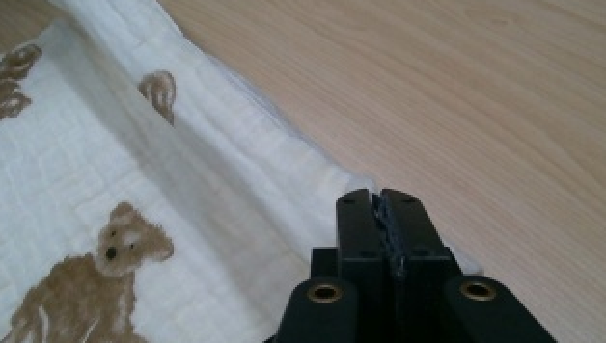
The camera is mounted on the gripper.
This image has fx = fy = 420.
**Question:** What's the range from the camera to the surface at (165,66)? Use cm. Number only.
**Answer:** 22.5

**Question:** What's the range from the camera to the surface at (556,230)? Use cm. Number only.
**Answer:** 17.0

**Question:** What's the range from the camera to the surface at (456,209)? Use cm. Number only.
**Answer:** 18.2

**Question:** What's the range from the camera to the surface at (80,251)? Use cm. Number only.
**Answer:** 19.2

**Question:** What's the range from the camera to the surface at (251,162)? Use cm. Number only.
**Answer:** 19.0

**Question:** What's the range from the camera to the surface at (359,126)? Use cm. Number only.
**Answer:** 22.0

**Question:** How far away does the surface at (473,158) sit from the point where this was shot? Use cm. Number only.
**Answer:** 19.9

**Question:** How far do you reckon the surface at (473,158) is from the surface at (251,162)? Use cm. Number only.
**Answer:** 10.6

